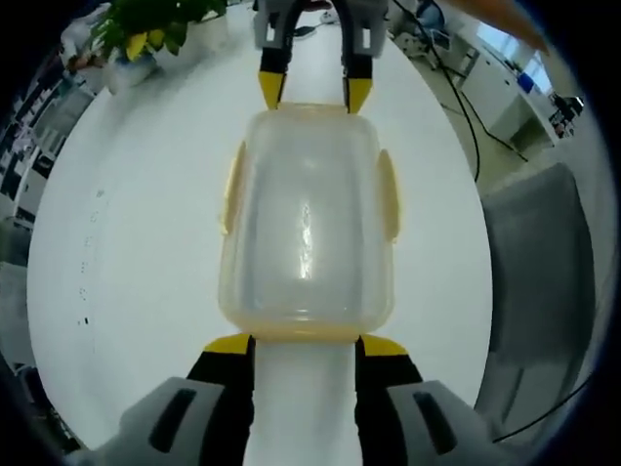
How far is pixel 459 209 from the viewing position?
0.704 feet

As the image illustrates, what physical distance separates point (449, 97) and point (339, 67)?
8.266 ft

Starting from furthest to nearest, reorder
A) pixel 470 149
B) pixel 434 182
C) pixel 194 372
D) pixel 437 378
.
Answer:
1. pixel 470 149
2. pixel 434 182
3. pixel 437 378
4. pixel 194 372

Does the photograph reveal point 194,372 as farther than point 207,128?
No

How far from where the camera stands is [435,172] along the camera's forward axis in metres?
0.23

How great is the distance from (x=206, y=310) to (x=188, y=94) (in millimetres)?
364

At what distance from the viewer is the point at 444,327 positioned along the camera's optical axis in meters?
0.17

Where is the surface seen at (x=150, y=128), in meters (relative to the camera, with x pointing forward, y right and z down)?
(0.241, -0.273, -0.184)

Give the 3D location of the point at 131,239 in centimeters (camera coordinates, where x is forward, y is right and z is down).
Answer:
(18.6, -22.5, 0.6)

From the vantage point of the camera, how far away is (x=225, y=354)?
0.259ft

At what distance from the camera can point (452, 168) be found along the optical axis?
23.4 cm

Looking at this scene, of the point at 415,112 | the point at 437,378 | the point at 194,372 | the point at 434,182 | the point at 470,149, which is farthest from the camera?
the point at 470,149

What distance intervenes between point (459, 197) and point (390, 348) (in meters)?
0.23

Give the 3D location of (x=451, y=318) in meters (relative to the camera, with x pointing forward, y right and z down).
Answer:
(0.176, 0.158, 0.094)

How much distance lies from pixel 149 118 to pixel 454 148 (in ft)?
1.73

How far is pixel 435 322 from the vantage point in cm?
17.5

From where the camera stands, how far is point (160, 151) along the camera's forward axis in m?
0.22

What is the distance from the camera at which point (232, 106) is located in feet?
0.82

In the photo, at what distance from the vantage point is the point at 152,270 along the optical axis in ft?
0.58

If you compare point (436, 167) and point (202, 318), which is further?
point (436, 167)

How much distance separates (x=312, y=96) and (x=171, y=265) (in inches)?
11.47

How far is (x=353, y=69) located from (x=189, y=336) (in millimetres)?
283

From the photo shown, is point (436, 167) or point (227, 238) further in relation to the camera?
point (436, 167)
